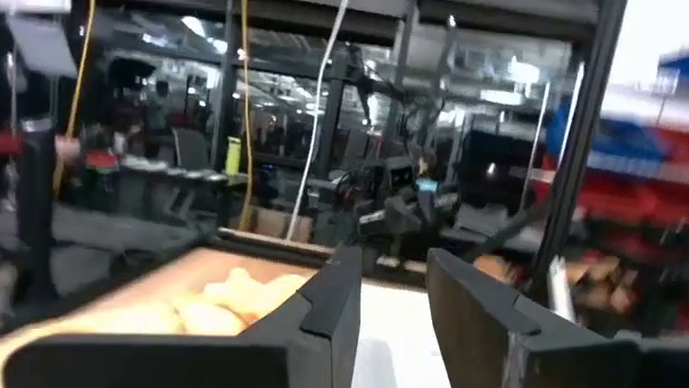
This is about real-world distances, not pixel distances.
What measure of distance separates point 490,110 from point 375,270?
2531 millimetres

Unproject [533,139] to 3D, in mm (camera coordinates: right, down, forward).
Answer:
(1434, -412, 2745)

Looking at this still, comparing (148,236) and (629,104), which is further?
(148,236)

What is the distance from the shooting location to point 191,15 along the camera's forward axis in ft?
10.94

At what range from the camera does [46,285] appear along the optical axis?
7.124 feet

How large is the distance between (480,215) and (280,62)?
109.55 inches

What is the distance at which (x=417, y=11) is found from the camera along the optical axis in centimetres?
303.2

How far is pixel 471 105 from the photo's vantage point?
2981 millimetres

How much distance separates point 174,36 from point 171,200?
4.874ft

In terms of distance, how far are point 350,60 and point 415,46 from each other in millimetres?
2138

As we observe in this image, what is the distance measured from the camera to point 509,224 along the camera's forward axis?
2.381 feet

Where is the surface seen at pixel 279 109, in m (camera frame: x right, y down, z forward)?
(-0.615, -0.793, 3.511)

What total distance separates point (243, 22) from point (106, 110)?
149.2 cm

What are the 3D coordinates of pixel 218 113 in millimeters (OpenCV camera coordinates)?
(-1141, -734, 3388)

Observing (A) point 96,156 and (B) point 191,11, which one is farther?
(B) point 191,11

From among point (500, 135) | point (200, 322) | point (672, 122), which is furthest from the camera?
point (500, 135)

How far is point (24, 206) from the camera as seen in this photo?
6.254 ft

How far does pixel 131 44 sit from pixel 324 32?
68.90 inches

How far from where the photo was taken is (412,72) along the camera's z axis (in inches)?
123.21

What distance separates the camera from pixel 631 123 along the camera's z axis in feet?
5.83

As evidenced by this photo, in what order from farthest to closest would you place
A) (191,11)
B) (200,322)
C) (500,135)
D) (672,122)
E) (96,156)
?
(191,11)
(500,135)
(96,156)
(672,122)
(200,322)

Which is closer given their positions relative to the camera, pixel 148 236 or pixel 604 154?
pixel 604 154

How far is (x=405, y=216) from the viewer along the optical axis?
0.59 m
